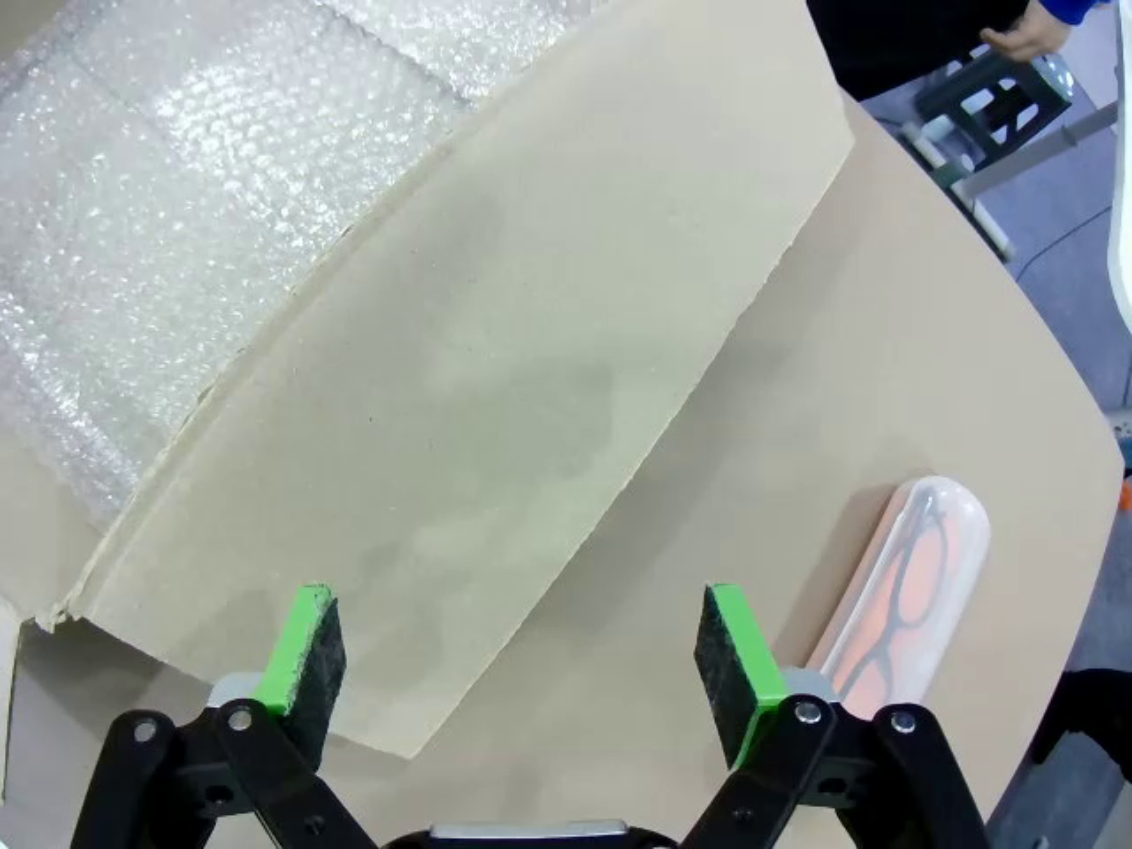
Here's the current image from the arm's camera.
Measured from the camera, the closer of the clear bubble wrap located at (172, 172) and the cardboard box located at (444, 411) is the cardboard box.
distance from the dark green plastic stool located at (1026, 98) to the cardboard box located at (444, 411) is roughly 217.2 centimeters
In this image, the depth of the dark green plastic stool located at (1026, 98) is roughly 140.8 centimeters.
